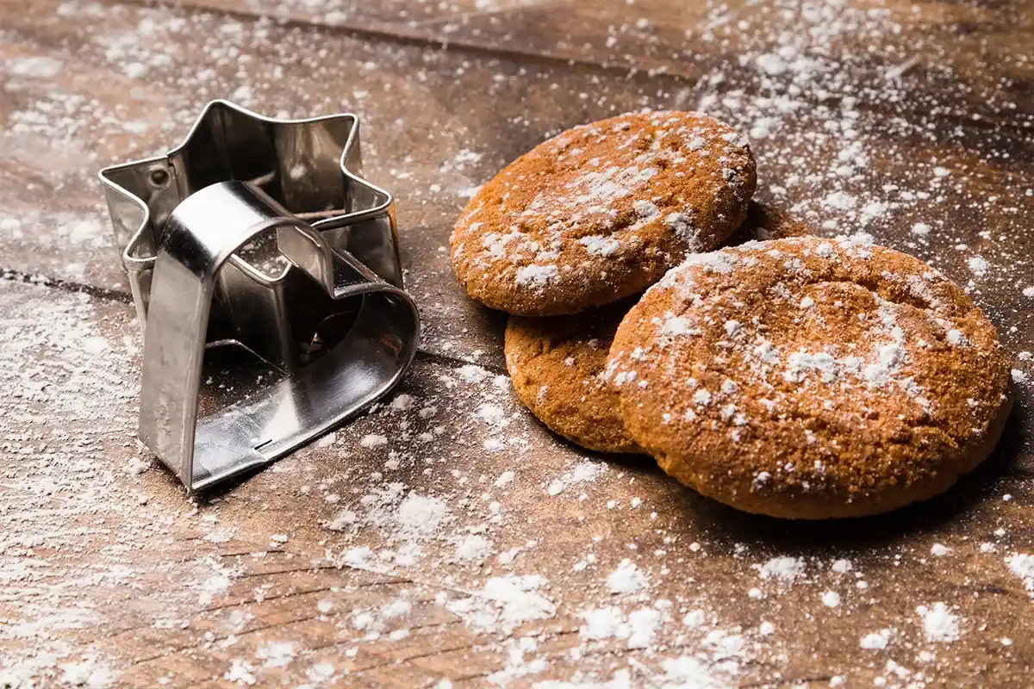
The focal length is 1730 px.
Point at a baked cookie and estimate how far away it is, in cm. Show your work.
Location: (811, 378)
Edge pixels: (609, 363), (1006, 390)
Apparent size = sqrt((1006 - 609)^2 + (390 - 363)^2) = 398 px
Actual size ≈ 6.9 cm
Distance from the camera = focal length * actual size / apparent size = 1730 * 6.9 / 398 = 30.0 cm
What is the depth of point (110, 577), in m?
0.30
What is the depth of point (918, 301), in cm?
31.4
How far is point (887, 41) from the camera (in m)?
0.42
